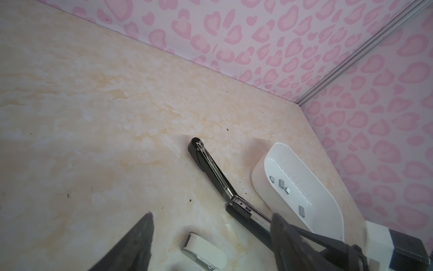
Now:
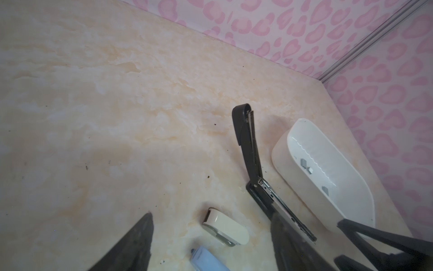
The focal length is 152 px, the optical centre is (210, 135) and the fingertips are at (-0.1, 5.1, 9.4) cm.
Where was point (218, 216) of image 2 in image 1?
[198, 240]
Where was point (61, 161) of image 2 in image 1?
[42, 190]
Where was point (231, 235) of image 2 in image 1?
[210, 259]
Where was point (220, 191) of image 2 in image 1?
[201, 214]
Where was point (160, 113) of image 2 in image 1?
[145, 138]
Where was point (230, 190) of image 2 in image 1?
[211, 213]
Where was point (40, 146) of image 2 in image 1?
[21, 175]
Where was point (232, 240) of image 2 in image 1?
[211, 265]
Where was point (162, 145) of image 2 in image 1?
[146, 169]
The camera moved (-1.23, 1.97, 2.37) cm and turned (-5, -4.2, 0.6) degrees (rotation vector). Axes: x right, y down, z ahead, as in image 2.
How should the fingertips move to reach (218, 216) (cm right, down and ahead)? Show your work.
In image 1: (198, 240)
Lens distortion: small
Corrected for the turn = (198, 240) rotated by (5, 4.2, -0.6) degrees = (210, 221)
Shift in x = 210 - 218 = -8 px, too small to triangulate
Depth ~ 22.2 cm
Right of the camera ~ 1.1 cm
Down from the camera ~ 11.1 cm
From the fingertips = (right, down, depth) - fingertips = (1.1, 11.1, 22.2) - (-0.1, 5.1, 9.4) = (1.2, 6.0, 12.8) cm
Between the fingers? no
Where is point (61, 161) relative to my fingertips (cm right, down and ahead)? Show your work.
In image 1: (42, 190)
Lens distortion: small, but non-square pixels can throw off triangulation
Depth ~ 20.0 cm
Right of the camera ~ -19.7 cm
Down from the camera ~ 3.3 cm
From the fingertips = (right, down, depth) - fingertips = (-19.7, 3.3, 20.0) - (-0.1, 5.1, 9.4) = (-19.6, -1.8, 10.6) cm
Between the fingers? no
